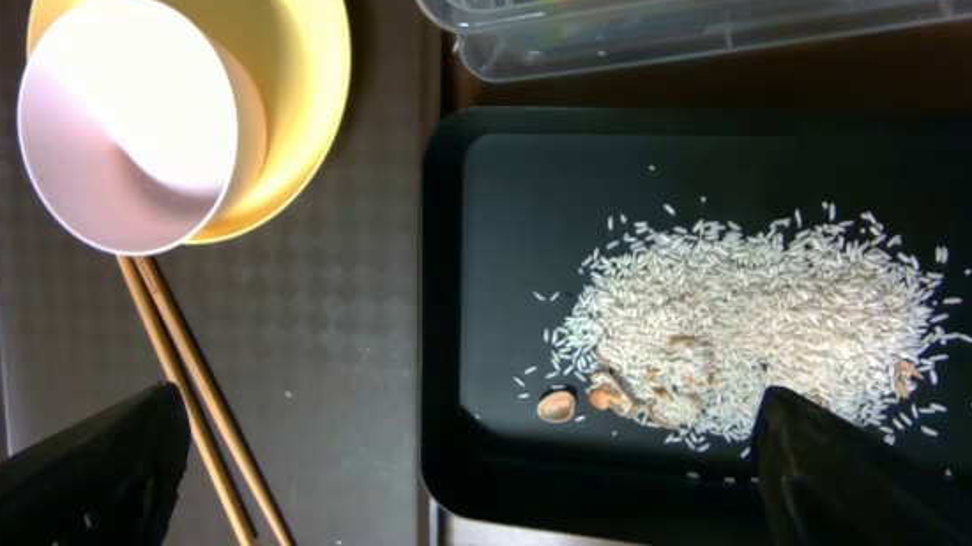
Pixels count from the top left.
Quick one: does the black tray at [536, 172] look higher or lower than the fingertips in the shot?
Higher.
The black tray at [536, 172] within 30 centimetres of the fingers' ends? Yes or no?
Yes.
